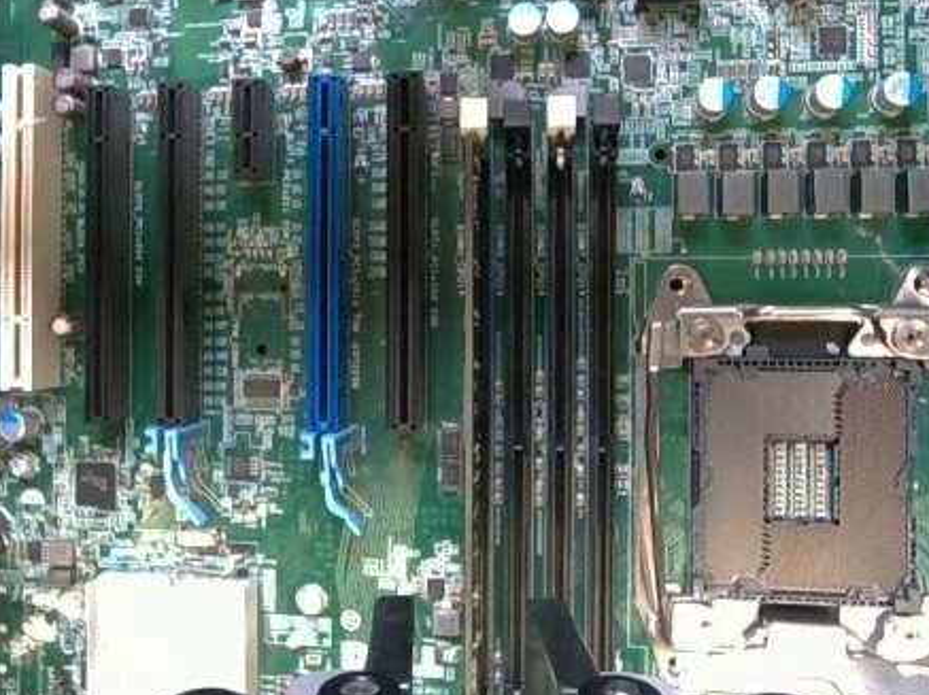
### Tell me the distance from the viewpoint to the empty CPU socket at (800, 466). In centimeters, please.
20.1 cm

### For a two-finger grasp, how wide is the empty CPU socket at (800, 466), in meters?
0.049 m

